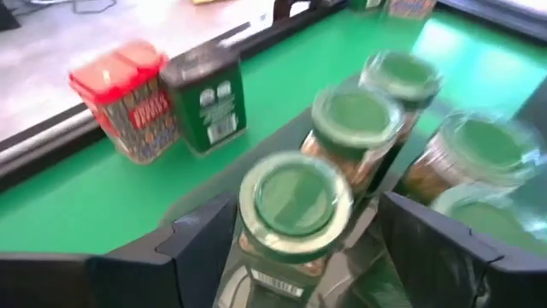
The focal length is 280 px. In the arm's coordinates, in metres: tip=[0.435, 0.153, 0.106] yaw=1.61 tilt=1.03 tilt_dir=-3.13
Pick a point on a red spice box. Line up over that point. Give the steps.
Red spice box: at (114, 84)
Going straight down, the gripper lands at: (301, 205)
Error right in the picture ≈ -0.122 m
Error up in the picture ≈ 0.107 m
Picture right, in the arm's axes = (cos(yaw), sin(yaw)) = (cos(1.61), sin(1.61)) = (-0.039, 0.999)
Picture up, in the arm's axes = (-sin(yaw), cos(yaw)) = (-0.999, -0.039)
Move = error right × picture right + error up × picture up = -0.122 × (-0.039, 0.999) + 0.107 × (-0.999, -0.039) = (-0.102, -0.126) m
New position = tip + move = (0.435, 0.153) + (-0.102, -0.126) = (0.333, 0.027) m
Distance to move = √((-0.102)² + (-0.126)²) = 0.162 m
Lined up before moving (within 0.02 m)? 0.162 ≥ 0.02, so no
